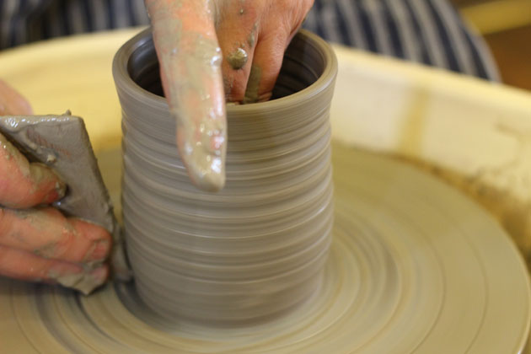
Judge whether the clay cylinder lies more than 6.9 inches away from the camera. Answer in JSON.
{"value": true}
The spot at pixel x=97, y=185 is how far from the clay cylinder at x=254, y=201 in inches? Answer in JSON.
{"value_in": 3.2}
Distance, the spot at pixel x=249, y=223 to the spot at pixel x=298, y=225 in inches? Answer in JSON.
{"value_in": 1.0}
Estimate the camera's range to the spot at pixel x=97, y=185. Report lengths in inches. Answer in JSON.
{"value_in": 17.8}
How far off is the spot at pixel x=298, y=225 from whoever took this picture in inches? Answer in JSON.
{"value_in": 17.0}
